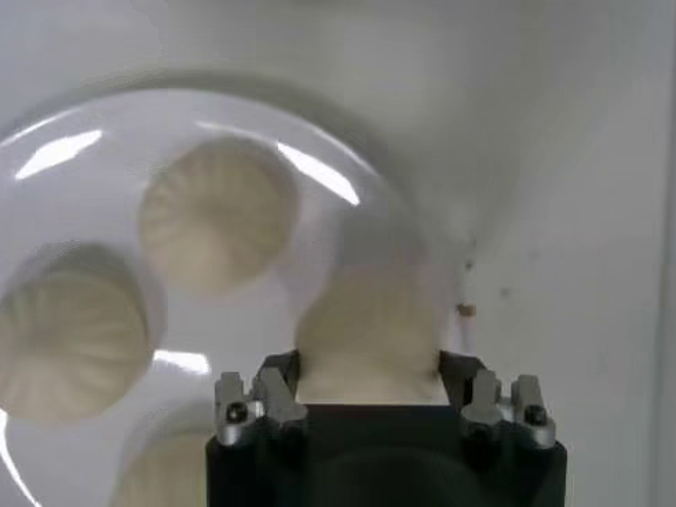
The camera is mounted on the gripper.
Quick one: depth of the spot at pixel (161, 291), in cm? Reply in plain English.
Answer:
It's roughly 28.0cm from the lens.
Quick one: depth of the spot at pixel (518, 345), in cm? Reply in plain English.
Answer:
Approximately 32.0cm.
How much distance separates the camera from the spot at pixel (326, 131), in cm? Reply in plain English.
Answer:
That's 30.2cm.
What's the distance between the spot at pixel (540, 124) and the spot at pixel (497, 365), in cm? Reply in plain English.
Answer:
approx 17.8cm
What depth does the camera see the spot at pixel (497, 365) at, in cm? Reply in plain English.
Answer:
I'd estimate 31.7cm.
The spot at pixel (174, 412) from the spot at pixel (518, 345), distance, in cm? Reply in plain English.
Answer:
Close to 23.6cm.
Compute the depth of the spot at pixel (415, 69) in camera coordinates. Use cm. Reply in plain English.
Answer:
Its depth is about 31.3cm.
